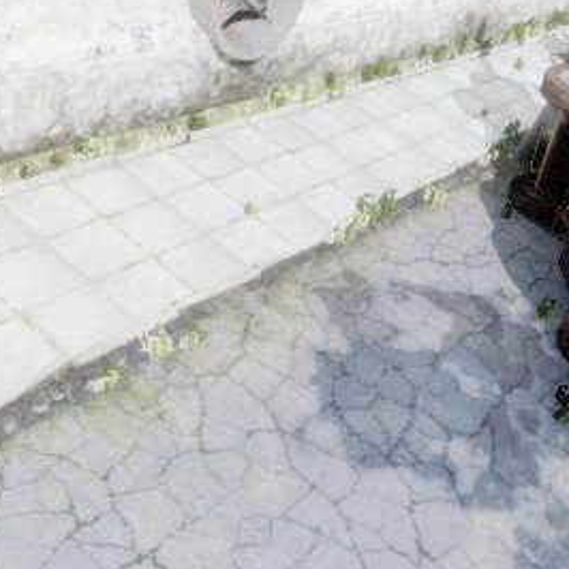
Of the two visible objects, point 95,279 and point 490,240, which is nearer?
point 95,279

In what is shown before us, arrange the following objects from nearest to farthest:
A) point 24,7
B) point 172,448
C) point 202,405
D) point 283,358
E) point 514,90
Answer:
point 172,448 → point 202,405 → point 283,358 → point 24,7 → point 514,90

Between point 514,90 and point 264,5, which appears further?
point 514,90

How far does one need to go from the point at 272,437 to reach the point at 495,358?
393 cm

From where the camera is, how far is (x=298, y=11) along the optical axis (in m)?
12.7

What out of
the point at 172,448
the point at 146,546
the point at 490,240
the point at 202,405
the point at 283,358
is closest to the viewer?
the point at 146,546

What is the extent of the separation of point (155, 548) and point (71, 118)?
7.09 metres

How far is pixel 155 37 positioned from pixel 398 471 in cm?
786

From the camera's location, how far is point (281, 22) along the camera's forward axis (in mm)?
12736

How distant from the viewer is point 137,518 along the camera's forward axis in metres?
7.17

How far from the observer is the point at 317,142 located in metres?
13.7

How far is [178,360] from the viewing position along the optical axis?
29.0 feet

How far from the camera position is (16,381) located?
816 centimetres

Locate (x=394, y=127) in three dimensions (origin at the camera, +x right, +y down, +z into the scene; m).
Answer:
(2.50, -3.40, 15.02)

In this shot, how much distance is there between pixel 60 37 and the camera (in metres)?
10.5

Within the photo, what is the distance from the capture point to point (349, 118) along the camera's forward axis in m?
14.8

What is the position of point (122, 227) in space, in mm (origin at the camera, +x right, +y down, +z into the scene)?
(-2228, -776, 10519)

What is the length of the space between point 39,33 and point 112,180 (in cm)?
218

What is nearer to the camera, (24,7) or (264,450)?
(264,450)

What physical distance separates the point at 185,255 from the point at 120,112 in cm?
318

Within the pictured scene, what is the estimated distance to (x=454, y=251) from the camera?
12.0 metres

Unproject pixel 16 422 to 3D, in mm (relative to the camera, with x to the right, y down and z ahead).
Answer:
(-2767, 1499, 7767)

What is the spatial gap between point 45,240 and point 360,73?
944 cm
